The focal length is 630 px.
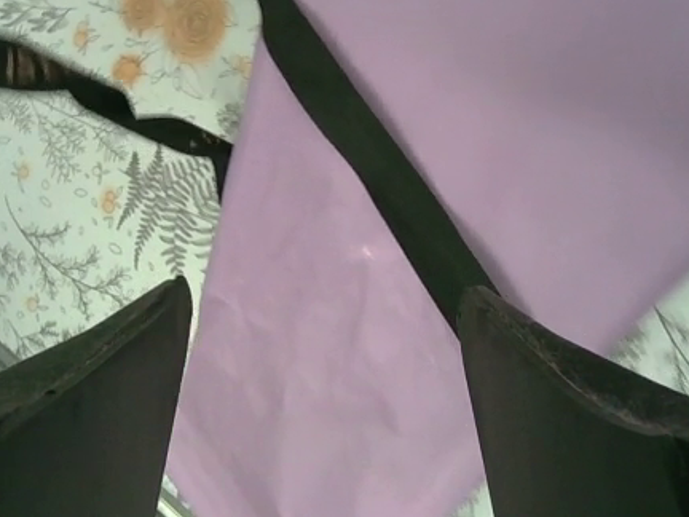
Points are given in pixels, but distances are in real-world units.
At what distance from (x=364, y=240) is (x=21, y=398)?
0.684ft

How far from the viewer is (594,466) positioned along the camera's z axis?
0.076m

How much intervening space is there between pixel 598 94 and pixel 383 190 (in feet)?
0.314

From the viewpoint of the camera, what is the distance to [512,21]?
0.255m

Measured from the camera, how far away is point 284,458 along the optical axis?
289mm

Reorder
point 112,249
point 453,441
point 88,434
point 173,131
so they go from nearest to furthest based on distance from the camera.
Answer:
1. point 88,434
2. point 453,441
3. point 173,131
4. point 112,249

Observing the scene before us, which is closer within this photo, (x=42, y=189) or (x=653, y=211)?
(x=653, y=211)

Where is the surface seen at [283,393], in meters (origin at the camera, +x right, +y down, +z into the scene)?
(-0.028, 0.061, 0.288)

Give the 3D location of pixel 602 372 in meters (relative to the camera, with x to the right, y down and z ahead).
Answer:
(0.037, 0.016, 0.093)

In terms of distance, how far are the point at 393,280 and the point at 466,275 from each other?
0.034 meters

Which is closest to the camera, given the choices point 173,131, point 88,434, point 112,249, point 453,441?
point 88,434

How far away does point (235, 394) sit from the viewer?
0.951 ft

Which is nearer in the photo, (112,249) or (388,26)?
(388,26)

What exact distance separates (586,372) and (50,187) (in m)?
0.392

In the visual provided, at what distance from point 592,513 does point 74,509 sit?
0.218 ft

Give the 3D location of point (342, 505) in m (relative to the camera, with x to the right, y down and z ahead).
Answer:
(-0.001, 0.109, 0.284)

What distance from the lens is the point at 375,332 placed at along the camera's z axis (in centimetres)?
28.0

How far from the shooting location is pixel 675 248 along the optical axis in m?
0.245

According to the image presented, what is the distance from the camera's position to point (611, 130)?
0.809 ft

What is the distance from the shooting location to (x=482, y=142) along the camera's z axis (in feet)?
0.862

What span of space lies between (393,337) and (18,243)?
28.5cm

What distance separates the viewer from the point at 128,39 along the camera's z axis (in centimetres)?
37.3

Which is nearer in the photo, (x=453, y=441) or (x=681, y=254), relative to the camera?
(x=681, y=254)
